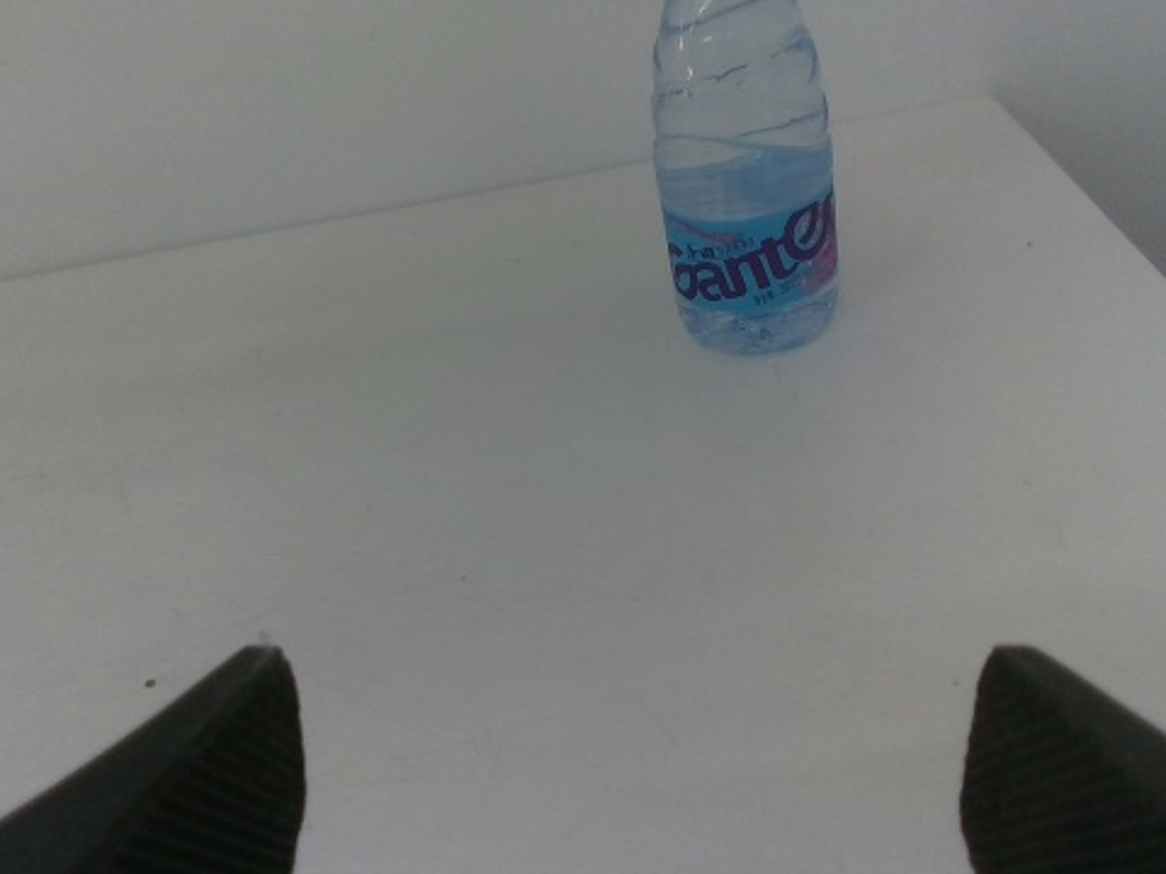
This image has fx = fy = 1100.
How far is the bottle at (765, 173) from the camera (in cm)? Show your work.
Real size ≈ 6.3 cm
Endpoints: (655, 180), (833, 170)
Apparent size = √((833 - 655)² + (180 - 170)²) = 178 px
Distance = focal length · real size / apparent size = 1100 · 6.3 / 178 = 38.9 cm
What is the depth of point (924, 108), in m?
0.601
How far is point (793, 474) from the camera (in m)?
0.372
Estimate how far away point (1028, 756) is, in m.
0.103
